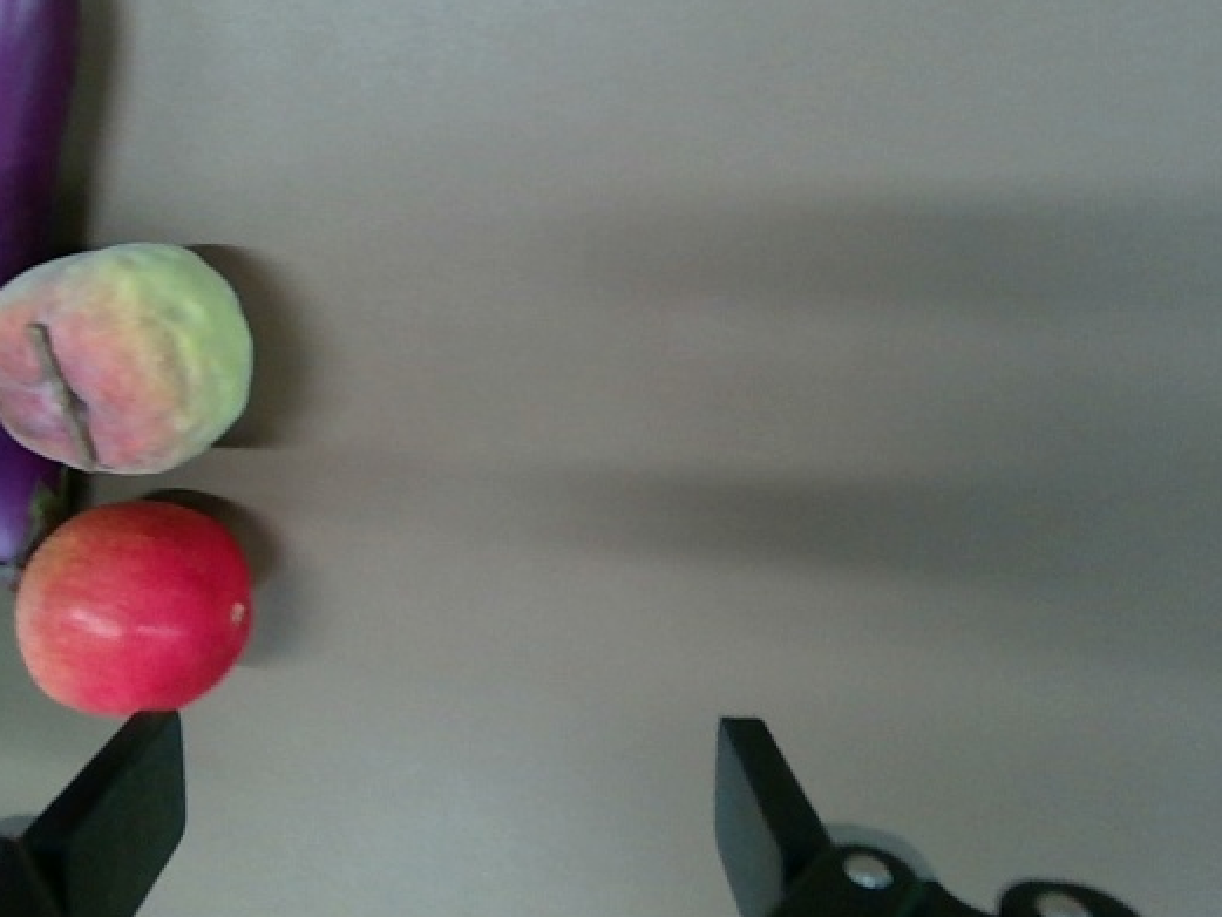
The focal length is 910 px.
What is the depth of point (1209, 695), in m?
0.303
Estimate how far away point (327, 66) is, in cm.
28.6
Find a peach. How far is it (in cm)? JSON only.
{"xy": [113, 345], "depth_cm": 25.9}
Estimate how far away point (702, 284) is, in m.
0.288
